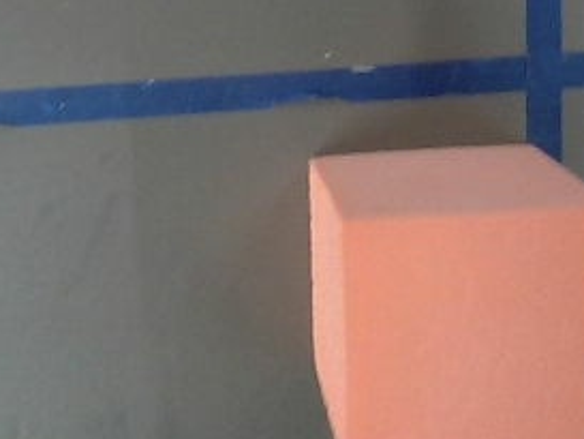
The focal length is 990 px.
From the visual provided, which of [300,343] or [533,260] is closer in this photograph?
[533,260]

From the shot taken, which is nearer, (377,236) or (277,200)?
(377,236)

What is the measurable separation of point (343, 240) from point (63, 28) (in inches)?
3.85

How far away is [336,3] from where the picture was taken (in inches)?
10.24

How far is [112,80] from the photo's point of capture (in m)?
0.26

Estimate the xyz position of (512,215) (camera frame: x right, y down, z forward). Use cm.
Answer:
(4.8, -0.1, 21.8)

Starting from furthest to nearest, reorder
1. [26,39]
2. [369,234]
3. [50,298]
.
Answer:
[50,298], [26,39], [369,234]

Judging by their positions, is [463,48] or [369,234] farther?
[463,48]

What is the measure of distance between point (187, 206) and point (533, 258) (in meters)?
0.10

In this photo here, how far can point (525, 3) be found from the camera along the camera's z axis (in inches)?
10.39

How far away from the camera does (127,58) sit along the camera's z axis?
10.25 inches

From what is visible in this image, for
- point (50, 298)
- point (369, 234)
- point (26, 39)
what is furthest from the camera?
point (50, 298)

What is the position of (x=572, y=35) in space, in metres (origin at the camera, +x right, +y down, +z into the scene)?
(0.076, -0.050, 0.267)

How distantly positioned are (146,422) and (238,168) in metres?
0.08

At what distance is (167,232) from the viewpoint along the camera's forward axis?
0.28 metres

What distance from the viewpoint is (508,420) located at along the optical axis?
23.2 centimetres

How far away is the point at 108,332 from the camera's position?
0.28 m

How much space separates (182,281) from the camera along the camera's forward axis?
27.9 cm

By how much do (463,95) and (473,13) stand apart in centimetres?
2.2

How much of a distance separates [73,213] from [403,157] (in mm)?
90

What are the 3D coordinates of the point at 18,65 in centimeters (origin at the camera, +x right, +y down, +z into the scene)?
(-7.2, -4.1, 25.9)

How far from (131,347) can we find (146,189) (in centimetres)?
4.6

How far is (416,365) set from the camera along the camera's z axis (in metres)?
0.23
